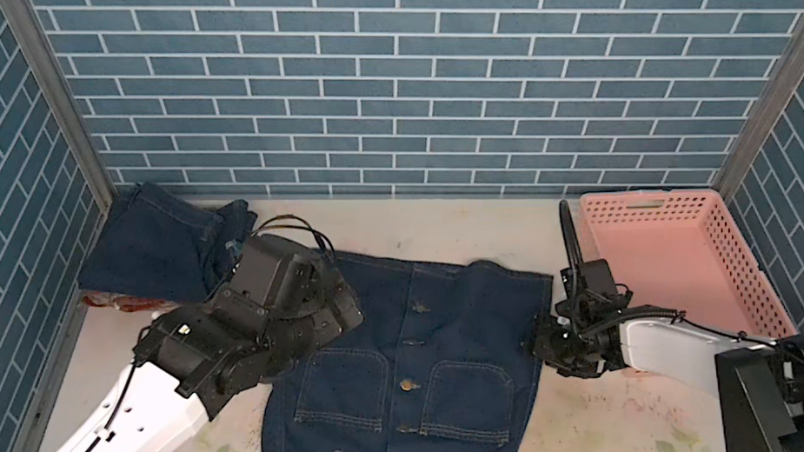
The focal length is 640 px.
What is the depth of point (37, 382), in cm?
103.4
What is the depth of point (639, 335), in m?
0.698
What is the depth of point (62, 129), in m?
1.114
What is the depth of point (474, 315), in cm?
104.5
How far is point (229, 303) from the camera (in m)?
0.554
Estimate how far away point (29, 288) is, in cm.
100.6
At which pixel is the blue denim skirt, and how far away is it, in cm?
(154, 244), 106.0 cm
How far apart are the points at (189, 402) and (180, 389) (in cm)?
1.2
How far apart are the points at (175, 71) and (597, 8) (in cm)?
68.6
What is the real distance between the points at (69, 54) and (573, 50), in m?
0.816
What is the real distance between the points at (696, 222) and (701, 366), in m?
0.672
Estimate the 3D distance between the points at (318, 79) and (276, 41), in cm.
9.5
